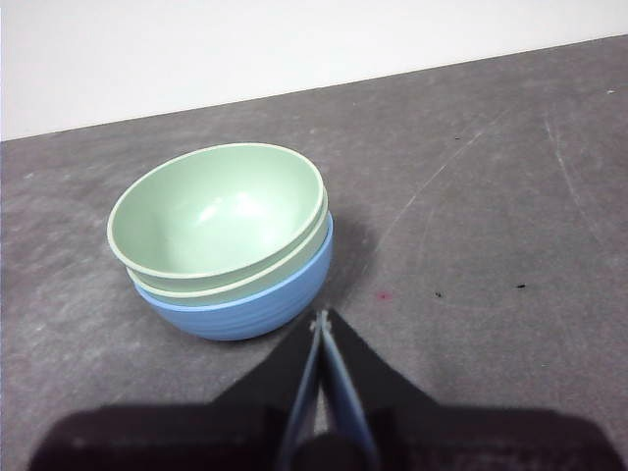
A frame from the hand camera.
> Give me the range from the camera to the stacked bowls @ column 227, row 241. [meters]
0.348 m.
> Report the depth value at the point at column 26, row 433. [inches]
10.4 in.
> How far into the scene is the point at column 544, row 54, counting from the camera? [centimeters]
67.3 cm.
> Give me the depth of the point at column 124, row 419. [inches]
2.2 in.
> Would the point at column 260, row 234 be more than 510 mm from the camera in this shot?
No.
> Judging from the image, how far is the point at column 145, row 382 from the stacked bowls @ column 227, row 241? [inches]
4.6 in.
